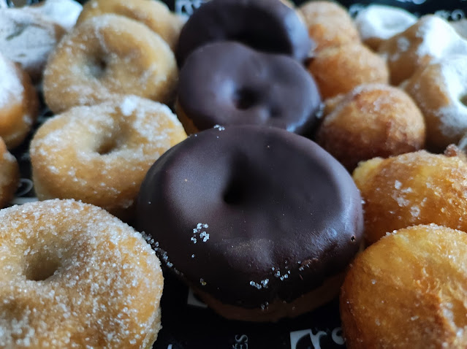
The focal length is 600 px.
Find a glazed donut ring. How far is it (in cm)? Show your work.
Position in the image: (101, 151)
Opposite edges: (33, 179), (179, 122)
Size in the image = √((179 − 33)² + (179 − 122)²) = 157 px
Actual size ≈ 6.9 cm
Depth = focal length × actual size / size in the image = 600 × 6.9 / 157 = 26.4 cm
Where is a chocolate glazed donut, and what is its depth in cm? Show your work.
Position in the image: (253, 220)
Opposite edges: (141, 187), (356, 250)
Size in the image = √((356 − 141)² + (250 − 187)²) = 224 px
Actual size ≈ 8.7 cm
Depth = focal length × actual size / size in the image = 600 × 8.7 / 224 = 23.3 cm
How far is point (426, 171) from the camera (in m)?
0.248
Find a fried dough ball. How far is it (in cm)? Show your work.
Position in the image: (370, 125)
Opposite edges: (317, 133), (422, 117)
Size in the image = √((422 − 317)² + (133 − 117)²) = 106 px
Actual size ≈ 5.1 cm
Depth = focal length × actual size / size in the image = 600 × 5.1 / 106 = 28.9 cm
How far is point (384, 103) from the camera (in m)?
0.287
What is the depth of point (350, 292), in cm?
22.4
